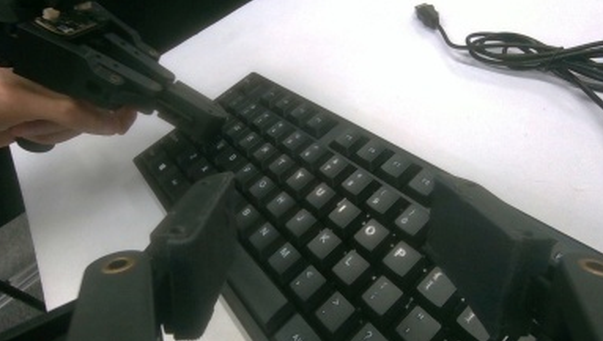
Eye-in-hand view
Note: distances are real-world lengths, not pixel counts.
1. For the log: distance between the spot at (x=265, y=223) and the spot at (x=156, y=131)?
181 millimeters
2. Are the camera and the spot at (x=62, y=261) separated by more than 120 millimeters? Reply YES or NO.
YES
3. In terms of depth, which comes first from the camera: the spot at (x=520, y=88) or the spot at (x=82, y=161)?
The spot at (x=520, y=88)
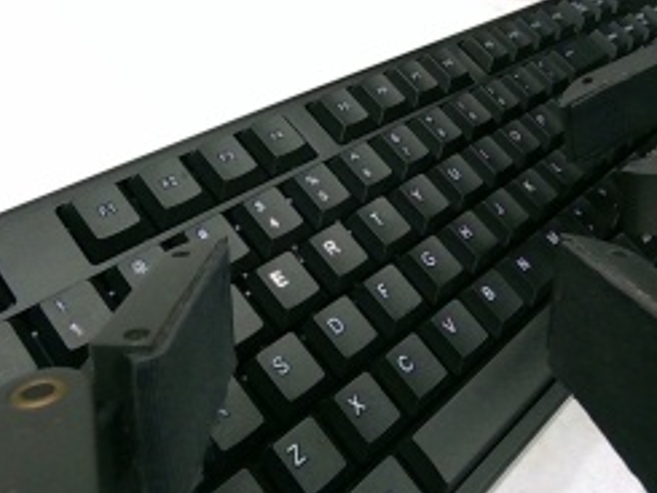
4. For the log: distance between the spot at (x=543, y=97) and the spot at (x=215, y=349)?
193 millimeters
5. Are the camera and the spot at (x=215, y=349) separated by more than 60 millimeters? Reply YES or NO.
YES
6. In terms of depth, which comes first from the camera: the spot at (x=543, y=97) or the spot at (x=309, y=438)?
The spot at (x=309, y=438)
